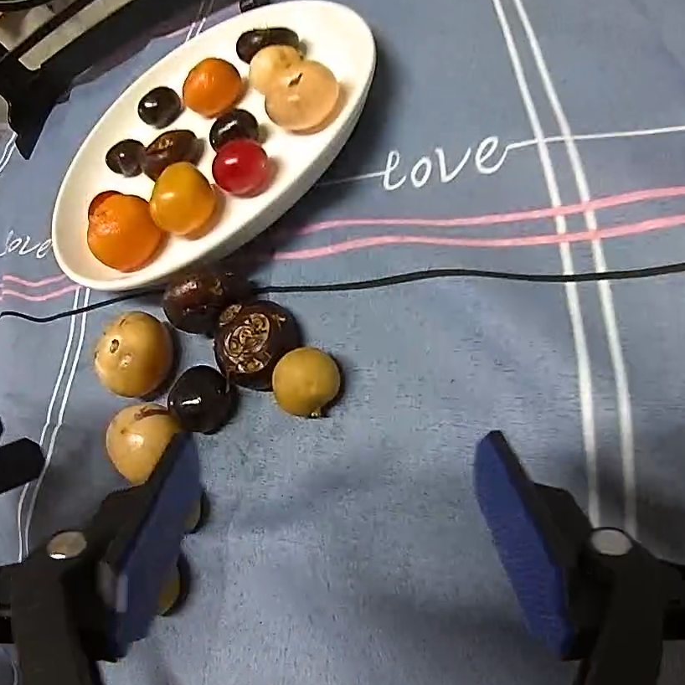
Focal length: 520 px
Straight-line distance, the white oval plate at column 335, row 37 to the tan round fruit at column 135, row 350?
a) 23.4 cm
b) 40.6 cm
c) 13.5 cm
a) 23.4 cm

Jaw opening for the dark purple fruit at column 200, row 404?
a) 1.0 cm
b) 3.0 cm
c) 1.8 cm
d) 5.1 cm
b) 3.0 cm

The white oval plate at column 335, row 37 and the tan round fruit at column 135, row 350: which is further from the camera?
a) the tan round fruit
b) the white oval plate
b) the white oval plate

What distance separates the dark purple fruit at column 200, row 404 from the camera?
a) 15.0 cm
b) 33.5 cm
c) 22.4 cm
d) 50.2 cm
c) 22.4 cm

